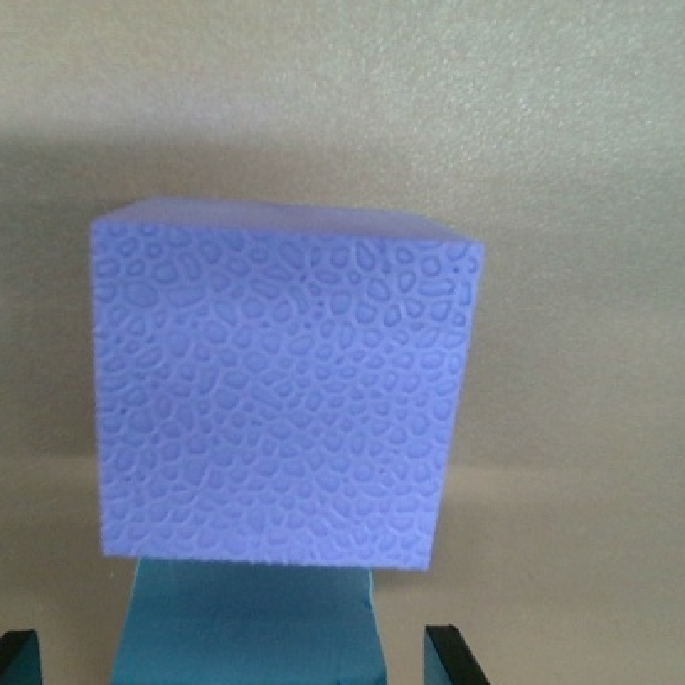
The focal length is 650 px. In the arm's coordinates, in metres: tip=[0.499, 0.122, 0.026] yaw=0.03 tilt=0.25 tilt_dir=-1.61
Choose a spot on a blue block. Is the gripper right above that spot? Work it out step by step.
Blue block: at (248, 677)
Spot straight below the gripper: (234, 643)
Offset right in the image ≈ 0.006 m
Offset up in the image ≈ 0.019 m (measured parallel to the ground, though from here the point appears below the landing spot)
Image right, in the arm's axes = (cos(yaw), sin(yaw)) = (cos(0.03), sin(0.03)) = (1.000, 0.030)
Image up, in the arm's axes = (-sin(yaw), cos(yaw)) = (-0.030, 1.000)
Move = offset right × image right + offset up × image up = 0.006 × (1.000, 0.030) + 0.019 × (-0.030, 1.000) = (0.005, 0.019) m
Goal = tip + move = (0.499, 0.122) + (0.005, 0.019) = (0.504, 0.141) m
Distance to move = √(0.005² + 0.019²) = 0.01965 m
Lined up (within 0.02 m)? 0.01965 < 0.02, so yes
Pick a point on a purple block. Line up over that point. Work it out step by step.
Purple block: at (281, 344)
Spot straight below the gripper: (234, 643)
Offset right in the image ≈ 0.013 m
Offset up in the image ≈ 0.088 m
Image right, in the arm's axes = (cos(yaw), sin(yaw)) = (cos(0.03), sin(0.03)) = (1.000, 0.030)
Image up, in the arm's axes = (-sin(yaw), cos(yaw)) = (-0.030, 1.000)
Move = offset right × image right + offset up × image up = 0.013 × (1.000, 0.030) + 0.088 × (-0.030, 1.000) = (0.010, 0.088) m
Goal = tip + move = (0.499, 0.122) + (0.010, 0.088) = (0.509, 0.210) m
Distance to move = √(0.010² + 0.088²) = 0.089 m
Lined up to begin with (within 0.02 m)? 0.089 ≥ 0.02, so no
